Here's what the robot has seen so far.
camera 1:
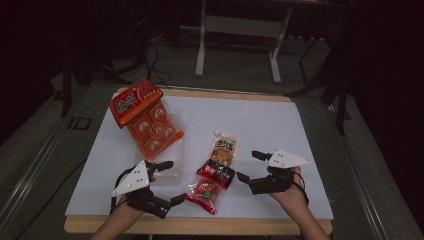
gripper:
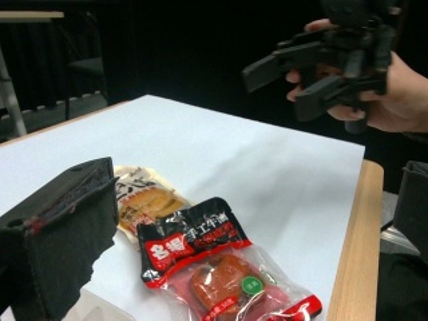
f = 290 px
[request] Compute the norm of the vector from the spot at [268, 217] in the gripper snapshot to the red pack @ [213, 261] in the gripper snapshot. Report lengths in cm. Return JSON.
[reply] {"value_cm": 11.0}
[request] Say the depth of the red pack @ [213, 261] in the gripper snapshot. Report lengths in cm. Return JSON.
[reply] {"value_cm": 25.7}
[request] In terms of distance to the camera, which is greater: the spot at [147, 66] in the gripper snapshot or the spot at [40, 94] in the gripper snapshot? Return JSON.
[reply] {"value": "spot at [40, 94] in the gripper snapshot"}
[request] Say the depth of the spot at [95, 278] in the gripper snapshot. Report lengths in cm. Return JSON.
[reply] {"value_cm": 26.0}
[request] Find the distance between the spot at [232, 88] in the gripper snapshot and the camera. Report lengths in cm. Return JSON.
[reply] {"value_cm": 129.6}
